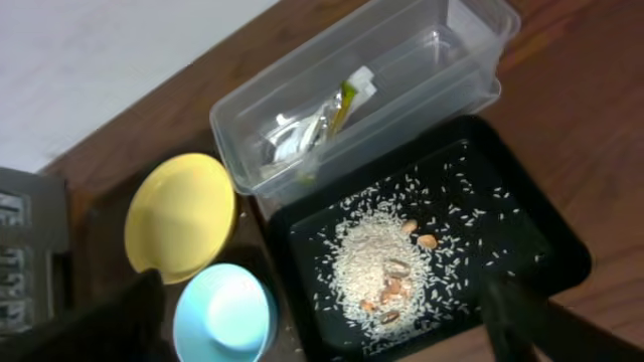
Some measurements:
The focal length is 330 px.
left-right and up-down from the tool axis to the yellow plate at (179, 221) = left by 20.2 centimeters, down by 17.8 centimeters
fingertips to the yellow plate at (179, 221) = 42.3 centimeters
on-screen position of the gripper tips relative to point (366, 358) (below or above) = above
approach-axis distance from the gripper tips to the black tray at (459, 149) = 27.7 centimeters
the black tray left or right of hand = right
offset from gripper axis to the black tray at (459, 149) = right by 15.6 centimeters, down by 5.0 centimeters
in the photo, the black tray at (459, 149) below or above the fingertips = above
